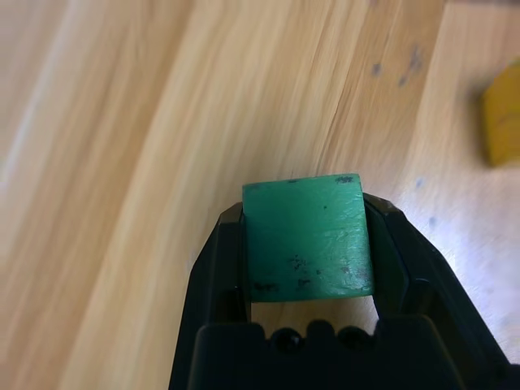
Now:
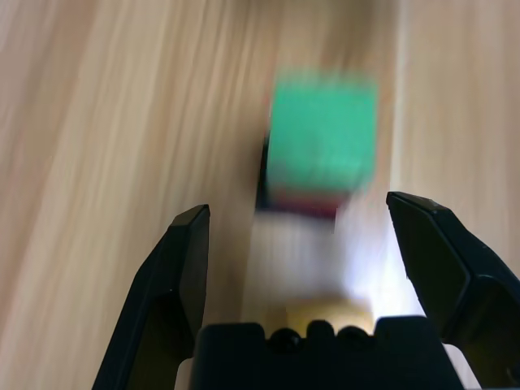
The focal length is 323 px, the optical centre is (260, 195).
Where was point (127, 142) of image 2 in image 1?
out of view
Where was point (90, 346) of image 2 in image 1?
[268, 133]
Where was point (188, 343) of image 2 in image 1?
on the gripper
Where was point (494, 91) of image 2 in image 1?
out of view
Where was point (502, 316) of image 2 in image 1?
on the gripper
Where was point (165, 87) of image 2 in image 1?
out of view
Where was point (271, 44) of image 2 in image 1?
out of view
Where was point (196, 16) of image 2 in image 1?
out of view
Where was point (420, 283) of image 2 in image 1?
on the gripper
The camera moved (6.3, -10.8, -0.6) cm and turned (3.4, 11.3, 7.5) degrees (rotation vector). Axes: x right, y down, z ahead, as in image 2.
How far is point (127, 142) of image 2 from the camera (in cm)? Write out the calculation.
In image 1: out of view, so can't triangulate
Depth by eye ≈ 21.1 cm
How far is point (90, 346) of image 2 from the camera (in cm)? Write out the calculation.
In image 1: (268, 133)
Lens distortion: small
With the camera's turn undone = (268, 133) rotated by (-3.4, -11.3, -7.5) degrees = (197, 155)
Disparity in y = 155 - 346 = -191 px
Pixels from centre = 155 - 195 = -40 px
Depth = (focal length * move down - pixels from centre * move ahead) / disparity = (323 * (-10.8) - (-40) * (-0.6)) / (-191) = (-3488.4 - 24) / (-191) = -3512.4 / (-191) = 18.4 cm
